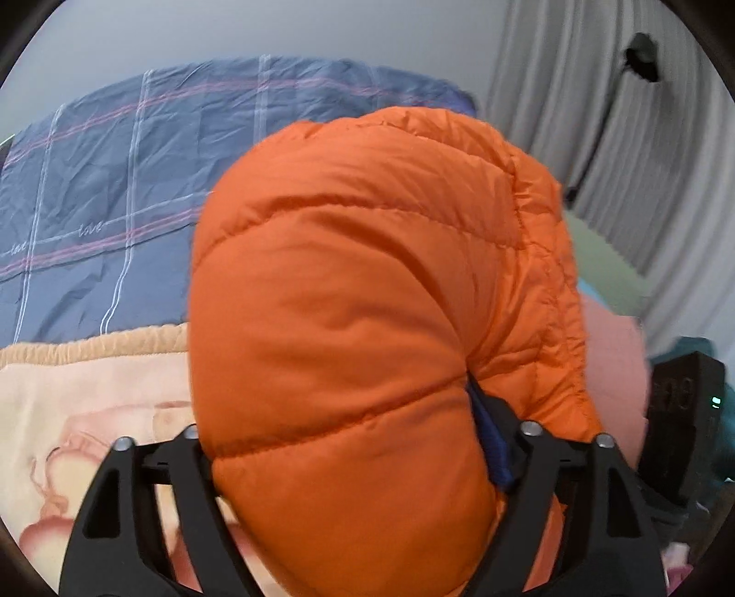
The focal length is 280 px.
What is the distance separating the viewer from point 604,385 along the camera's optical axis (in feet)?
0.703

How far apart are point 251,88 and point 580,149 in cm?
105.8

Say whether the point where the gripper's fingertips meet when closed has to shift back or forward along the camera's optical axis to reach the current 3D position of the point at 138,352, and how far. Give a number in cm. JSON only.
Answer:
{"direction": "forward", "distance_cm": 15.3}

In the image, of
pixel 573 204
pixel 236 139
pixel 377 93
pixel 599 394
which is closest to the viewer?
pixel 599 394

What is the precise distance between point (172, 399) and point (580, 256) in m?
0.934

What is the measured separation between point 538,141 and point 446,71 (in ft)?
1.446

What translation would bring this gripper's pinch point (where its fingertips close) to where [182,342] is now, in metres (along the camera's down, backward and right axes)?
(0.021, -0.183, -0.239)

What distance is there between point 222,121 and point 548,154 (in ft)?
3.501

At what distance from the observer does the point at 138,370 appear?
0.859 feet

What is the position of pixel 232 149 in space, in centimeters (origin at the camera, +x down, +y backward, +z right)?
(-33.4, -51.8, -29.7)

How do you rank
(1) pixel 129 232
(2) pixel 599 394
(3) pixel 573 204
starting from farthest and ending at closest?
(3) pixel 573 204 > (1) pixel 129 232 > (2) pixel 599 394

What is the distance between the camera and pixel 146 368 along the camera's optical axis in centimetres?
26.7

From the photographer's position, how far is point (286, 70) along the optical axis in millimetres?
522

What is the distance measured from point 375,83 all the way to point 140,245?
0.712 meters

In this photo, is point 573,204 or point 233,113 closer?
point 233,113

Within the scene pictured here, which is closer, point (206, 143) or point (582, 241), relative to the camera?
point (206, 143)

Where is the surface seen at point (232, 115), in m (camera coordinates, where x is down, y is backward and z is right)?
(-0.423, -0.500, -0.307)

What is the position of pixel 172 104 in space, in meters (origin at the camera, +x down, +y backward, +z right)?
(-0.454, -0.427, -0.452)

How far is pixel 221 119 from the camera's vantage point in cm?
49.1

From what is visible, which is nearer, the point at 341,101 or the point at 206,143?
the point at 206,143

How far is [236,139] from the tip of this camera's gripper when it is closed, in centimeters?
62.2

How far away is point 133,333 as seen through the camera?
298mm

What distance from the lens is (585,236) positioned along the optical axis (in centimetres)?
65.7

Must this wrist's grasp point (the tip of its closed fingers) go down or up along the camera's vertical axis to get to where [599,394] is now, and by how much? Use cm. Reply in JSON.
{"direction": "down", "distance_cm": 6.4}

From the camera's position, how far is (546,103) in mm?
720

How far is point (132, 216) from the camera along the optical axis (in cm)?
43.6

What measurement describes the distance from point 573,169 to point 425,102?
0.593 meters
